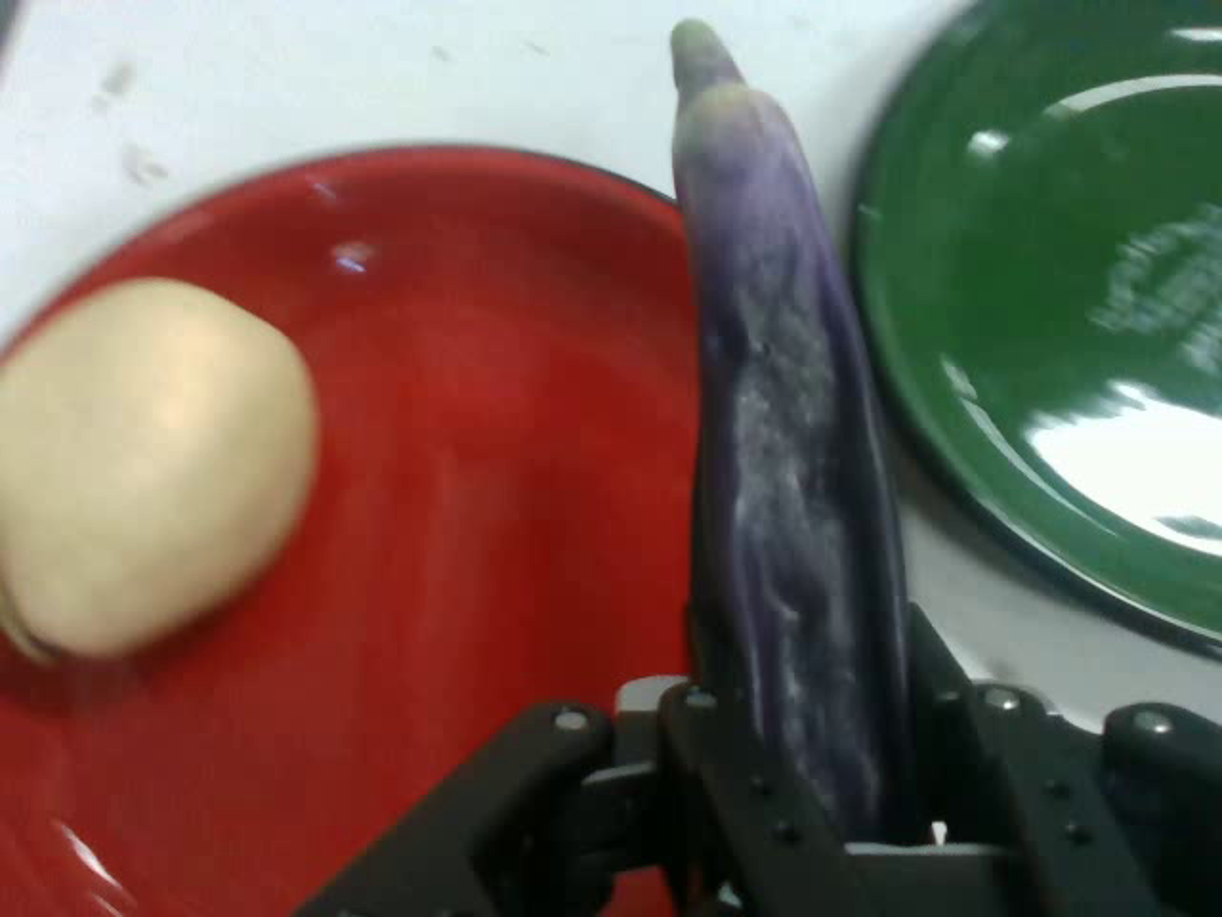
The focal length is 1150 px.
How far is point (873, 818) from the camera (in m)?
0.148
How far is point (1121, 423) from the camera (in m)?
0.308
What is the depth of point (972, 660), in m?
0.292
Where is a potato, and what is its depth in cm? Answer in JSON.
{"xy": [146, 459], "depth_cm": 25.6}
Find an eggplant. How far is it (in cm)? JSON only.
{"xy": [791, 480], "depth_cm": 16.5}
